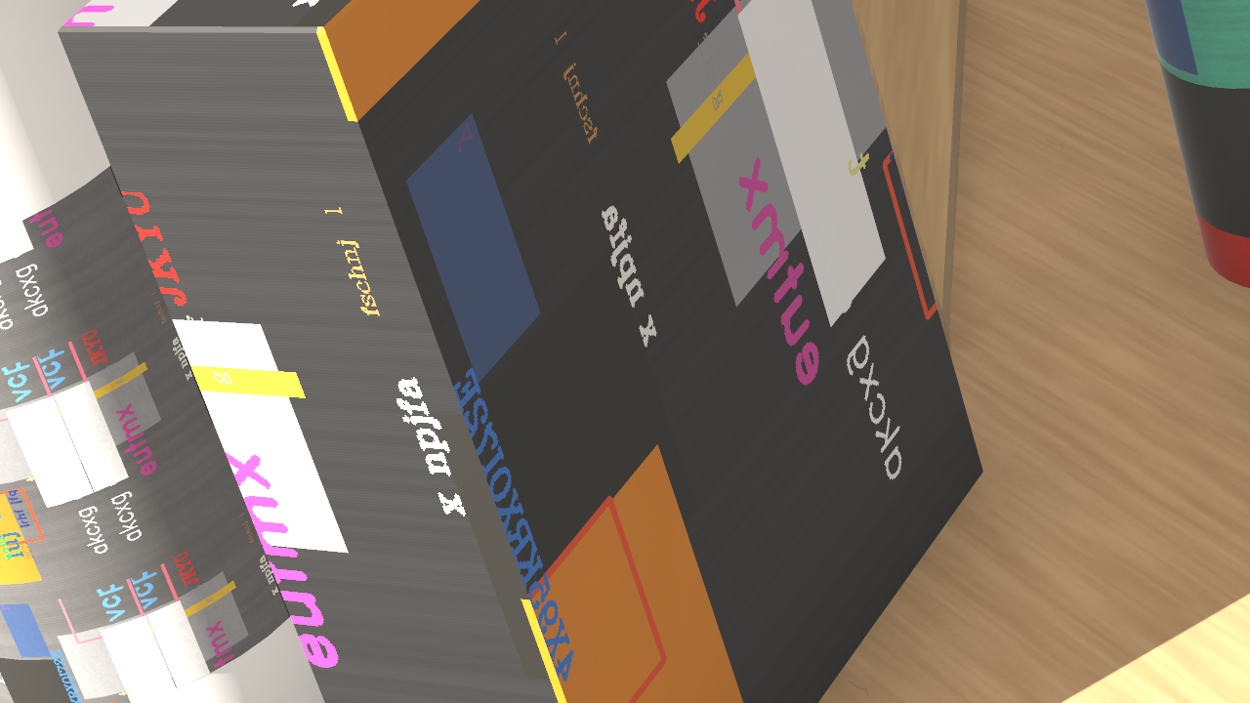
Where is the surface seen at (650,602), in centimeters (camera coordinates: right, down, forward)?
(0.5, 5.0, 77.1)

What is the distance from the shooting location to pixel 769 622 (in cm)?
81.0

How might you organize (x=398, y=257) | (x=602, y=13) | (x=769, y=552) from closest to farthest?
(x=398, y=257), (x=602, y=13), (x=769, y=552)

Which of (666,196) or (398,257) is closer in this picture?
(398,257)

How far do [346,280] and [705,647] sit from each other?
128 millimetres

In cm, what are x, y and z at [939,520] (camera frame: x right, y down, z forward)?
(7.1, 3.8, 87.0)

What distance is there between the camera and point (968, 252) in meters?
0.973

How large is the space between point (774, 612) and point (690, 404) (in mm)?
57

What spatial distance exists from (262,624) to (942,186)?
243 mm

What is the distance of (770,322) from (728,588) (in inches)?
2.20

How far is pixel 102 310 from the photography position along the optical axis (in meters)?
0.790

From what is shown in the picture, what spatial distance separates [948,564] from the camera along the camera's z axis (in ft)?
2.821

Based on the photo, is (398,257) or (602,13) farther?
(602,13)

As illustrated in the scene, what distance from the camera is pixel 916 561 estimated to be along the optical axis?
86.2cm

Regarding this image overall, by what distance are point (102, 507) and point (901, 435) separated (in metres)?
0.177

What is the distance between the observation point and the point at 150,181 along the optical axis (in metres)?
0.720

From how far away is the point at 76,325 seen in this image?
789 millimetres

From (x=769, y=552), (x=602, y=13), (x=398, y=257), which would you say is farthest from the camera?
(x=769, y=552)

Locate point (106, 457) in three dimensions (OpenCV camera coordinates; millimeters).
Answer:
(-107, 22, 802)

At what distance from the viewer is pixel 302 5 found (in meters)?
0.686

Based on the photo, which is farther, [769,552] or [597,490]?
[769,552]

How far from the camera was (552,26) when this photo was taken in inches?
28.84

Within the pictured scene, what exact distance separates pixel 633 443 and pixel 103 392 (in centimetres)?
11.4
